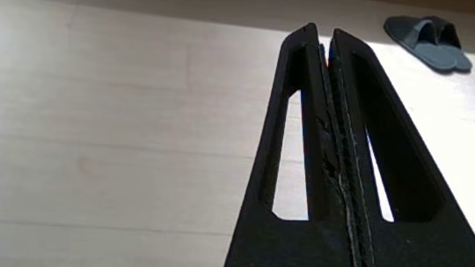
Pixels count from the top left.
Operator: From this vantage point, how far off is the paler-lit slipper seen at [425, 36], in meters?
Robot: 1.651m
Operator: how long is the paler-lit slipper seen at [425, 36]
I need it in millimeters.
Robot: 252mm
